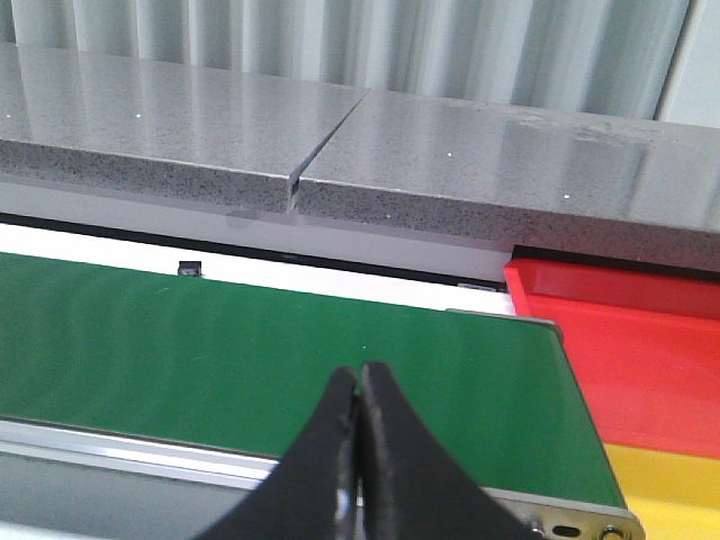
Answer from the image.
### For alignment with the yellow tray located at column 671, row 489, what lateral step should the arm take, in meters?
right: 0.181 m

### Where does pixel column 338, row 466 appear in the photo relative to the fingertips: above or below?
below

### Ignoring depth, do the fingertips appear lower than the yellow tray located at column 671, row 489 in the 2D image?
no

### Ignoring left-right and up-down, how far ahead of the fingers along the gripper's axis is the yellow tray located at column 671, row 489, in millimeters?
164 mm

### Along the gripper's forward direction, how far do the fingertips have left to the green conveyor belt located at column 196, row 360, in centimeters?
16.8 cm

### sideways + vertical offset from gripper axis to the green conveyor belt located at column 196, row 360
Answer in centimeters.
left: 9.2 cm / down: 9.0 cm

